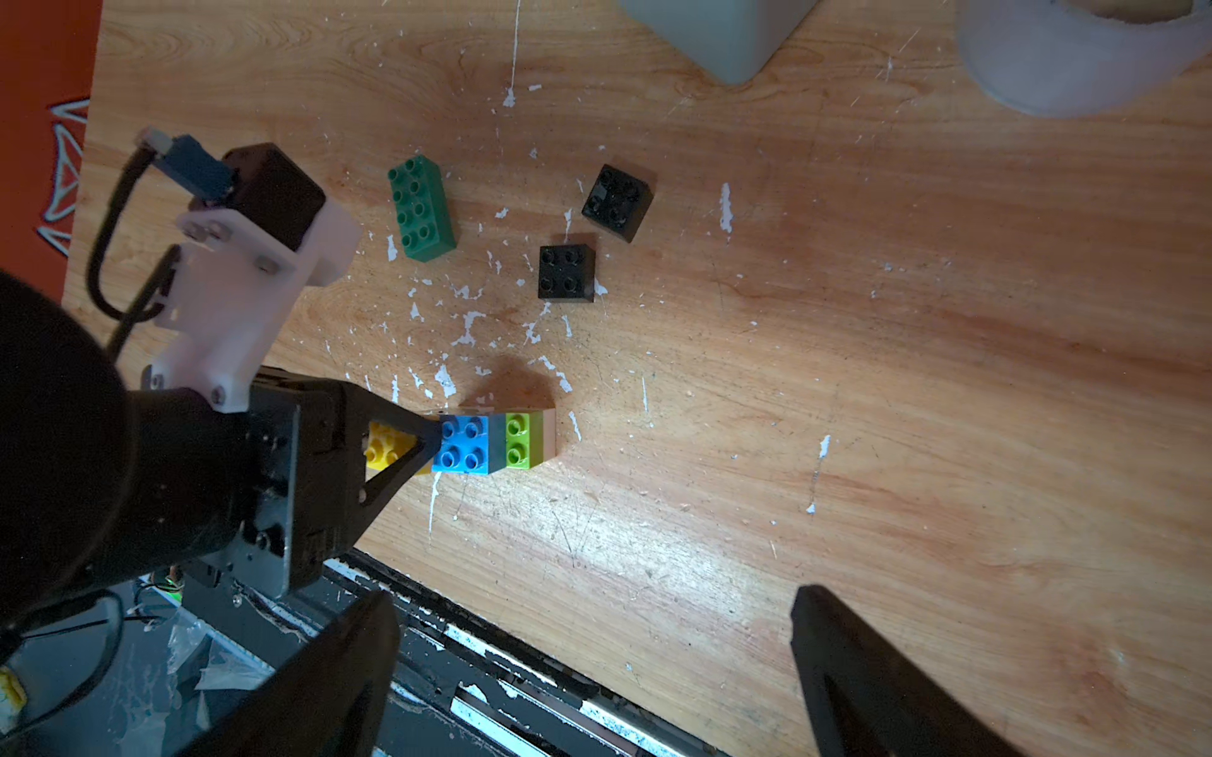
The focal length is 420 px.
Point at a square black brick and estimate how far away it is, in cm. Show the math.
Location: (565, 261)
Opposite edges: (539, 272), (594, 273)
Span in pixels = √((594 - 539)² + (273 - 272)²) = 55 px
Real span ≈ 3.6 cm
Depth = focal length × real span / span in pixels = 420 × 3.6 / 55 = 27.5 cm
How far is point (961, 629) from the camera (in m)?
0.215
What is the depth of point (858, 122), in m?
0.233
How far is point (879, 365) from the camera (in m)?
0.228
